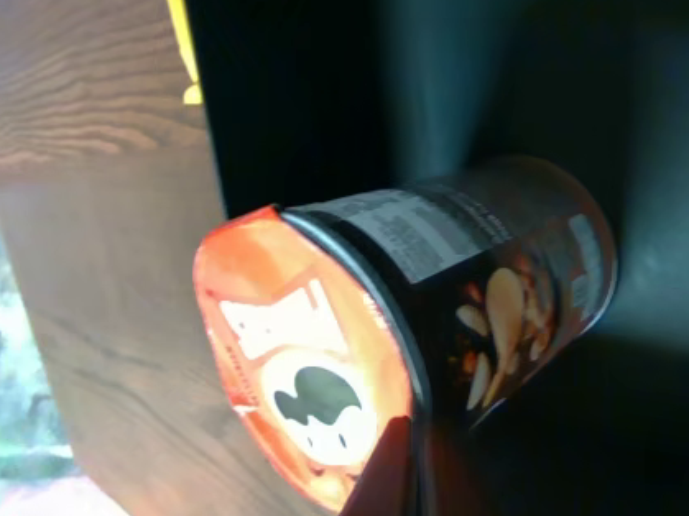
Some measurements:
The real-world distance between the spot at <489, 211> and the spot at <569, 332> is approximately 44 millimetres.
Between the spot at <489, 211> and the spot at <556, 442>, the one that comes first in depth is the spot at <489, 211>.
The range from the camera to the spot at <245, 120> is 170 millimetres.
From the viewpoint of this photo, the spot at <569, 332> is 141 millimetres away.
In the real scene, the spot at <446, 73> and the spot at <219, 66> are separated by 77 millimetres, point to point.
Of the spot at <0, 94> and the spot at <446, 73>, the camera is closer to the spot at <446, 73>.
